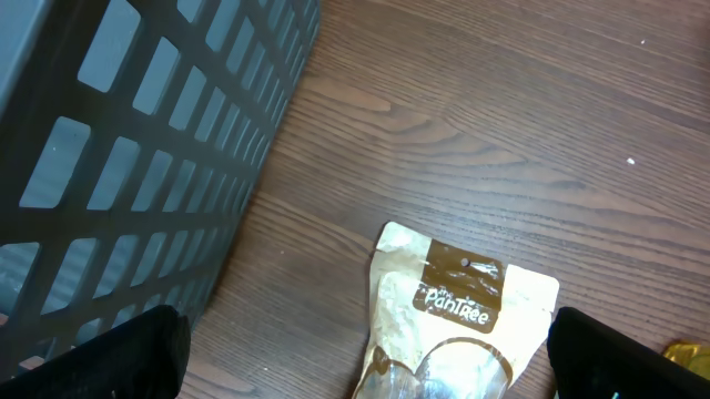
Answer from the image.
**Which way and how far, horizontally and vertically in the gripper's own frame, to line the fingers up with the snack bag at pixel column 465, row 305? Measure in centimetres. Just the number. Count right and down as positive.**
+9.1, +13.8

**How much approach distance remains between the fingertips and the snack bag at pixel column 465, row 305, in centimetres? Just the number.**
16.0

